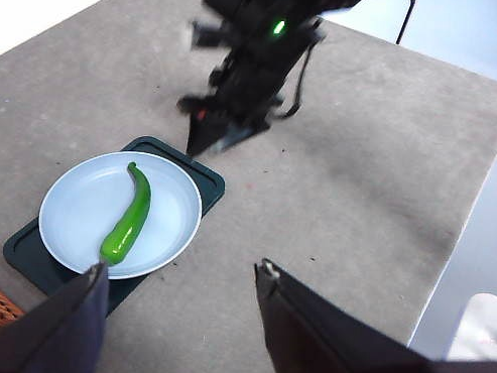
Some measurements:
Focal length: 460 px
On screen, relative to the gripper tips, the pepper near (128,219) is higher.
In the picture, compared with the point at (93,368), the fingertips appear higher.
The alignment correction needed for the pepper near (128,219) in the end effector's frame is 2.7 inches left and 6.6 inches down.
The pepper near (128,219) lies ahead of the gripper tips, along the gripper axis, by 15.7 inches.
